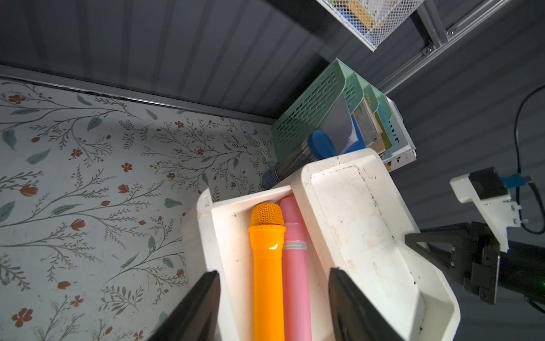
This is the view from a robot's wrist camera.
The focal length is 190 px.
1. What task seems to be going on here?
Picking or placing items in a white container
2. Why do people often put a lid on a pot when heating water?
A lid keeps heat and steam in, so the water boils sooner.
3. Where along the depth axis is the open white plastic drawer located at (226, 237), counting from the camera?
0.248 m
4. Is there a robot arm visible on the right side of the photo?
Yes, a dark robot arm with a gripper reaches in from the right.
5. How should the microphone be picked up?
Grip it gently around the handle and avoid squeezing the mesh head.
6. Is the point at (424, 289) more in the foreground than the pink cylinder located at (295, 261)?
no
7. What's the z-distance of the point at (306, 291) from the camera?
0.243 m
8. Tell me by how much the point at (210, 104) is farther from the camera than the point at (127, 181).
0.215 m
